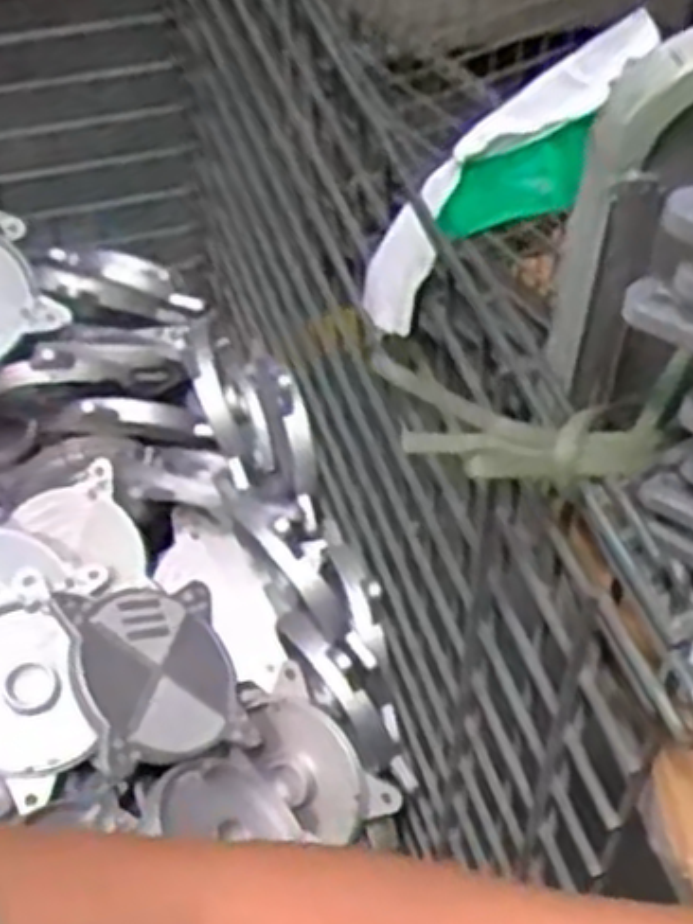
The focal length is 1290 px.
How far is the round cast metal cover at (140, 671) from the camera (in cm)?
100.2
